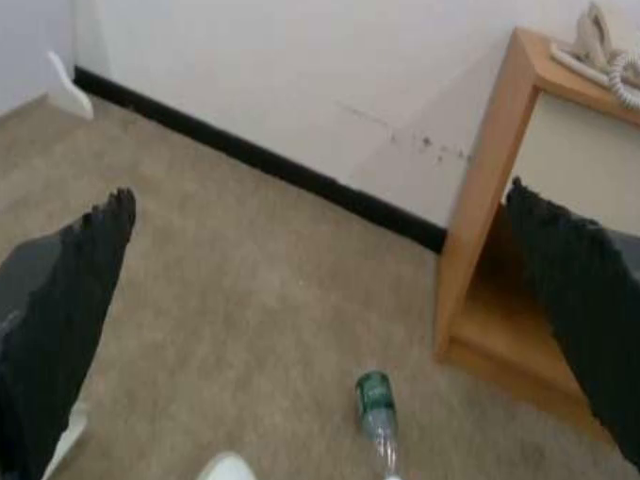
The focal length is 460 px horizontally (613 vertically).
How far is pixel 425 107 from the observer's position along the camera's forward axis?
1.054 meters

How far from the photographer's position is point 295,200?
1164mm

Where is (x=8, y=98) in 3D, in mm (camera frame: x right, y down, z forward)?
(-770, -261, 1057)

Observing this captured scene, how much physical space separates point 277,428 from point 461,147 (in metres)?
0.645

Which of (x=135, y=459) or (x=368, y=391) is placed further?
(x=368, y=391)

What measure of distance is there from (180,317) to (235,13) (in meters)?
0.589

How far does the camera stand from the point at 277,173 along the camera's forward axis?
1.211 m

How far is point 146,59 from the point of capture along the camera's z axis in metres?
1.202

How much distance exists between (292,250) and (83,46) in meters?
0.780

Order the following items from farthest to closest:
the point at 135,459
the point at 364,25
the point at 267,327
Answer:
1. the point at 364,25
2. the point at 267,327
3. the point at 135,459

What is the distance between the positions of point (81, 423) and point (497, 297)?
776 mm

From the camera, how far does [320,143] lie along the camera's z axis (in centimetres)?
116.1

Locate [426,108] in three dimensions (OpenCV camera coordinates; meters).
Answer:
(0.241, -0.226, 1.056)

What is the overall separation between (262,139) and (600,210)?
2.523 feet

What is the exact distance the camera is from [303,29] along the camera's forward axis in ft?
3.471

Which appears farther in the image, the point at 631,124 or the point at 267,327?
the point at 267,327

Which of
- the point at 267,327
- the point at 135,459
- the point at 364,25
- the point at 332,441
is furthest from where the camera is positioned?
the point at 364,25

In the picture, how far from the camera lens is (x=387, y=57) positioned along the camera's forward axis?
1.032 meters

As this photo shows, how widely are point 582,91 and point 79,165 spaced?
1004mm

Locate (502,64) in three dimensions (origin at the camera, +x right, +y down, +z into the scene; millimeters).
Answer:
(378, -275, 966)

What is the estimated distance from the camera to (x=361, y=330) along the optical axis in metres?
0.913

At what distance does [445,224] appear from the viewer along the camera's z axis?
1155 millimetres
